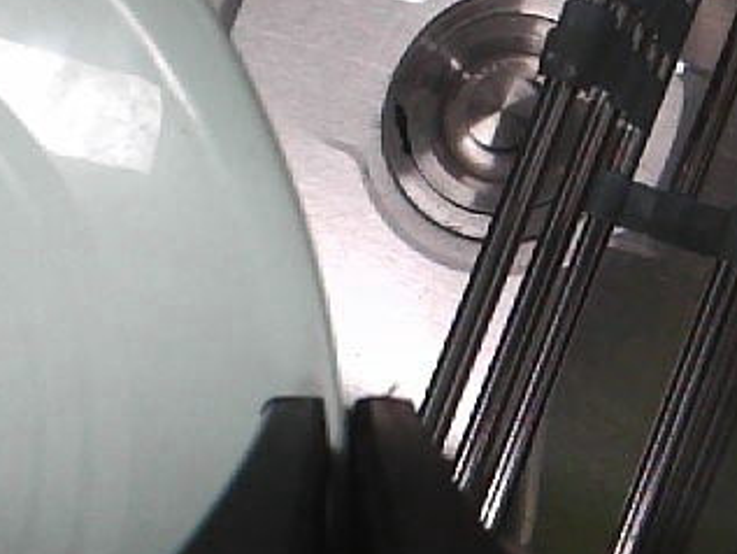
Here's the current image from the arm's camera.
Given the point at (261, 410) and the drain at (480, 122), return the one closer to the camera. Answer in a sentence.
For the point at (261, 410) versus the drain at (480, 122), closer to the camera is the point at (261, 410).
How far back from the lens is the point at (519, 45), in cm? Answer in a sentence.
The distance from the camera to the point at (519, 45) is 48.7 cm.
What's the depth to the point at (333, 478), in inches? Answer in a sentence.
The point at (333, 478) is at a depth of 4.1 in.
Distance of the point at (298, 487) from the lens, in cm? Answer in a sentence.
The point at (298, 487) is at a depth of 9.7 cm.
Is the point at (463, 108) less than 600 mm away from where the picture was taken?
yep
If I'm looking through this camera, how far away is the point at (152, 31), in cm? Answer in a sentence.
The point at (152, 31) sits 12.8 cm from the camera.
